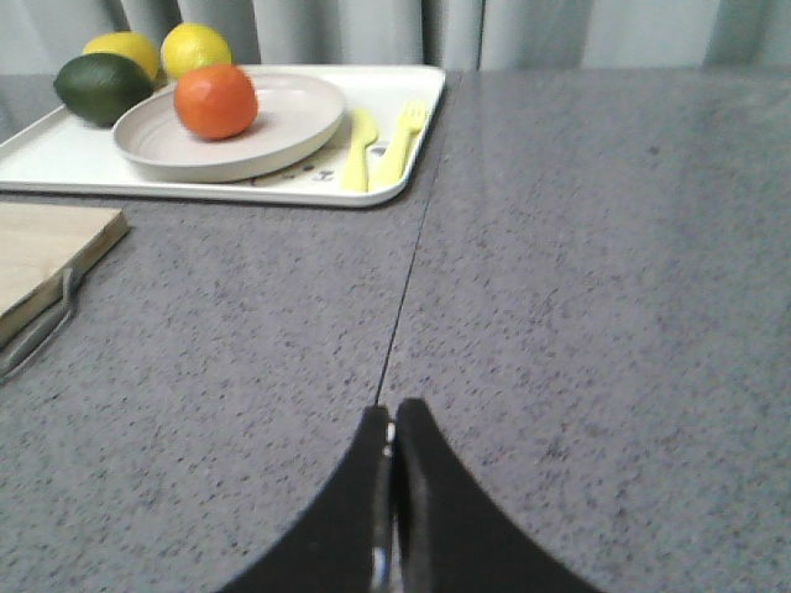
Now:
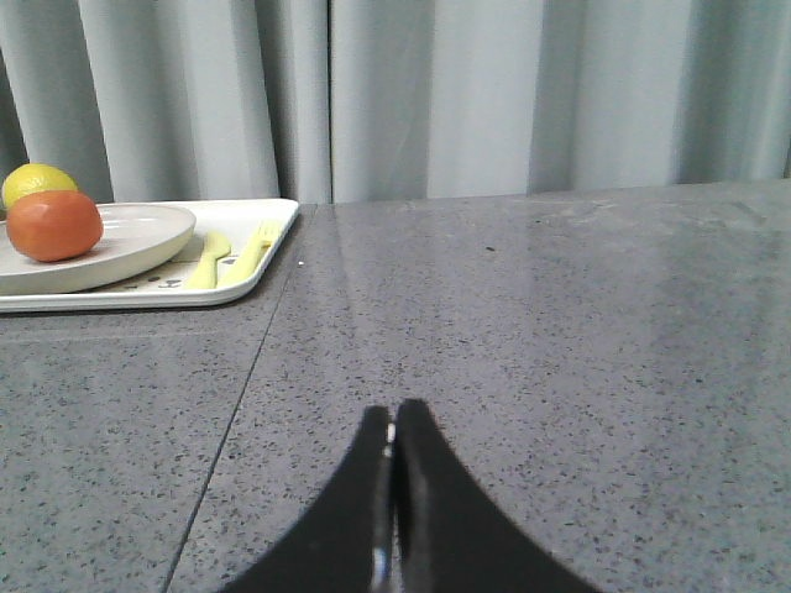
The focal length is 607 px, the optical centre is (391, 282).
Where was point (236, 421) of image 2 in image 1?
[395, 348]
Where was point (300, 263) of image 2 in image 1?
[447, 157]
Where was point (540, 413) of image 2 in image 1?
[693, 379]
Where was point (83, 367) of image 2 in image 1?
[256, 269]
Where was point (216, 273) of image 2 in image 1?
[367, 166]
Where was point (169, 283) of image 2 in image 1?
[323, 175]
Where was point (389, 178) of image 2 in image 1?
[545, 41]
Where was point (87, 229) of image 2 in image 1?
[245, 108]
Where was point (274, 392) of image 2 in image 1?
[428, 319]
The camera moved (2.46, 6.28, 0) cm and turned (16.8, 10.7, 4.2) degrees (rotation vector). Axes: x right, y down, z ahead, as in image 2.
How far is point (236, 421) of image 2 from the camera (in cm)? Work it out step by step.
In image 1: (395, 348)
Lens distortion: small
Corrected for the turn = (395, 348) rotated by (-16.8, -10.7, -4.2) degrees = (288, 547)
Disparity in y = 547 − 421 = 126 px
Pixels from centre = 547 − 282 = 265 px
Depth = (focal length × move down − pixels from centre × move ahead) ÷ disparity = (607 × 6.28 − 265 × 0) ÷ 126 = (3811.96 − 0) ÷ 126 = 3811.96 ÷ 126 = 30.3 cm
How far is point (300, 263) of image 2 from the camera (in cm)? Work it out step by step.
In image 1: (447, 157)
Lens distortion: small
Corrected for the turn = (447, 157) rotated by (-16.8, -10.7, -4.2) degrees = (330, 338)
Disparity in y = 338 − 263 = 75 px
Pixels from centre = 338 − 282 = 56 px
Depth = (focal length × move down − pixels from centre × move ahead) ÷ disparity = (607 × 6.28 − 56 × 0) ÷ 75 = (3811.96 − 0) ÷ 75 = 3811.96 ÷ 75 = 50.8 cm
